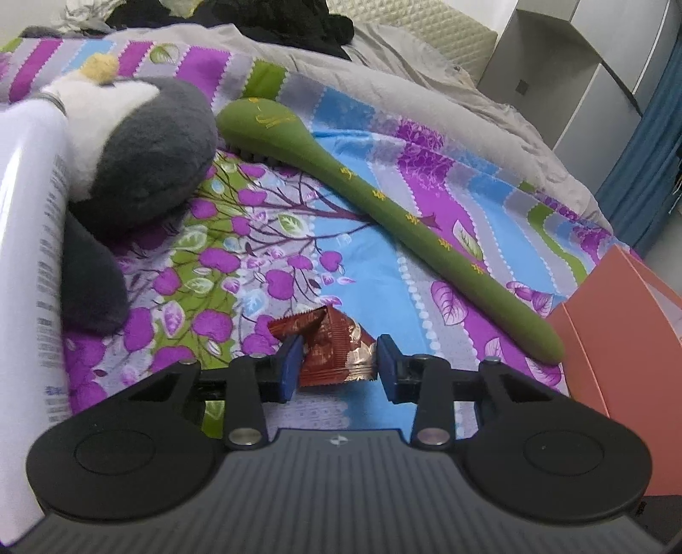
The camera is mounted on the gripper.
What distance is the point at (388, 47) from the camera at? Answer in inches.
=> Around 28.0 inches
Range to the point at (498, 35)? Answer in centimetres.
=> Around 135.1 centimetres
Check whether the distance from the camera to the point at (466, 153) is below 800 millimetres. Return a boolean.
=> True
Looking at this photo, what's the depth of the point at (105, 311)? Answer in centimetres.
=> Around 13.5 centimetres
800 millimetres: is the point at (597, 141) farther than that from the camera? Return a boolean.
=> True
